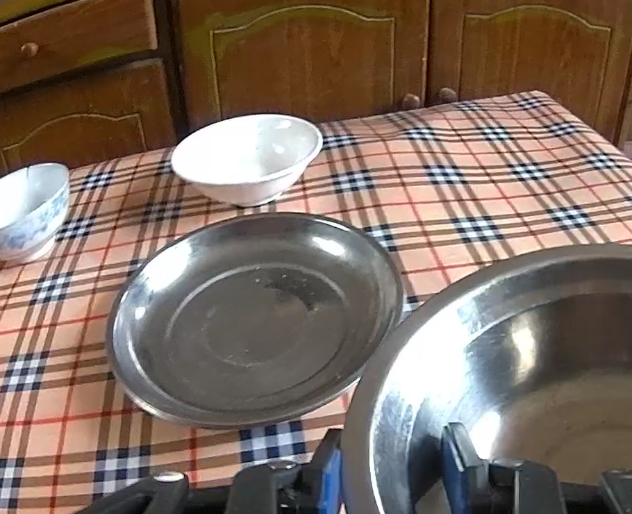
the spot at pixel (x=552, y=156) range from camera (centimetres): 58.3
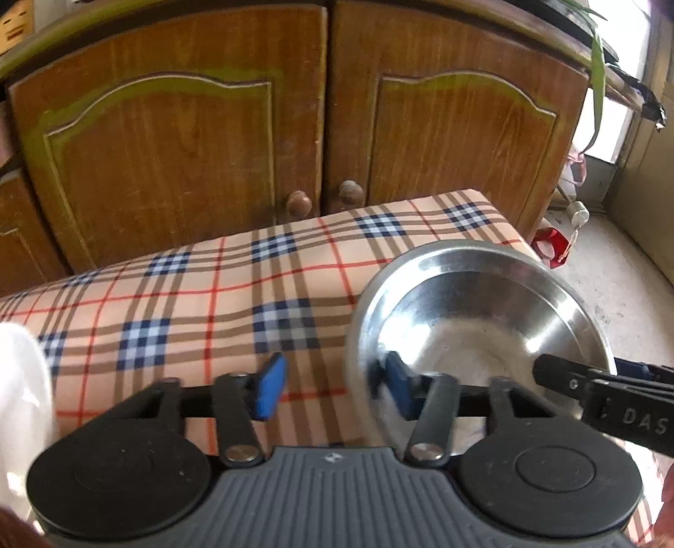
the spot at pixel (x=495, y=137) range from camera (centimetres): 33.2
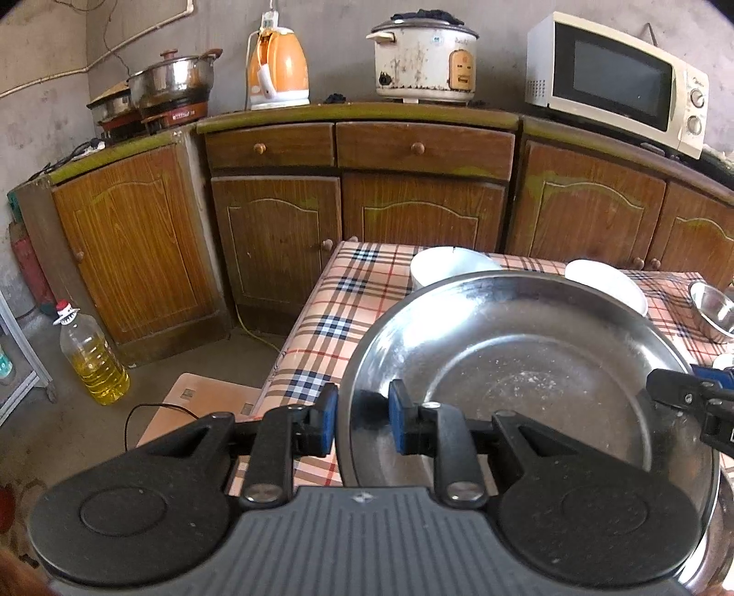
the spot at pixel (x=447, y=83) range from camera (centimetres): 68.3
